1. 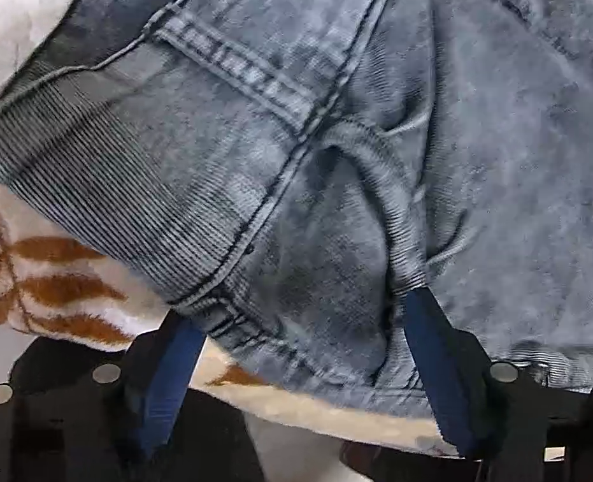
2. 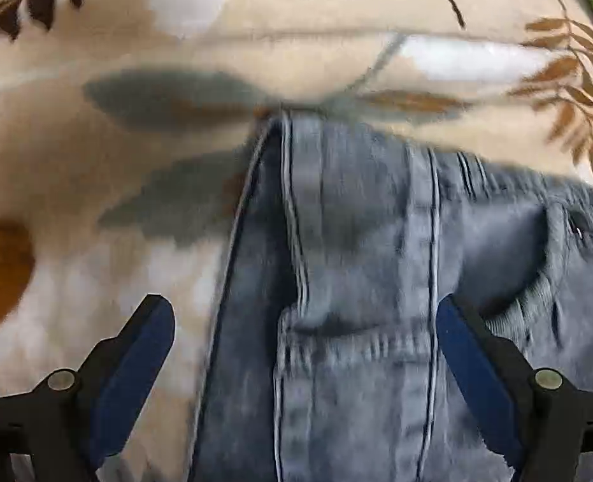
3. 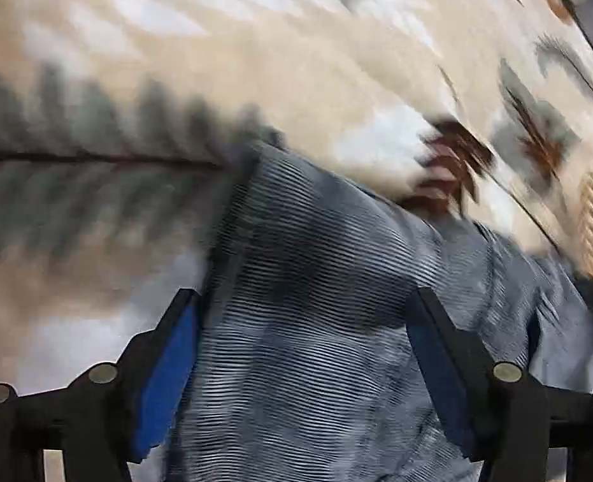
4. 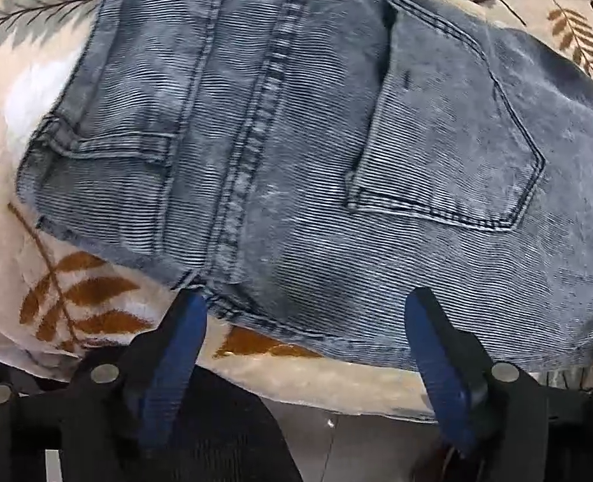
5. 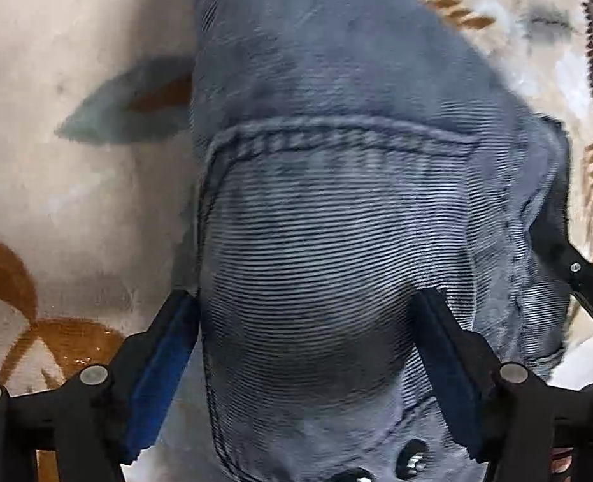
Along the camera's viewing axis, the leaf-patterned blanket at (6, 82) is 0.103 meters out.
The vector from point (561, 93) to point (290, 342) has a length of 0.399 meters.
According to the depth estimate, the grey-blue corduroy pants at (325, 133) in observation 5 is 0.099 meters from the camera.
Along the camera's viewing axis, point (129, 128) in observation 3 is 0.123 meters out.
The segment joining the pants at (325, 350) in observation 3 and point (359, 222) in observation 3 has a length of 0.043 meters.
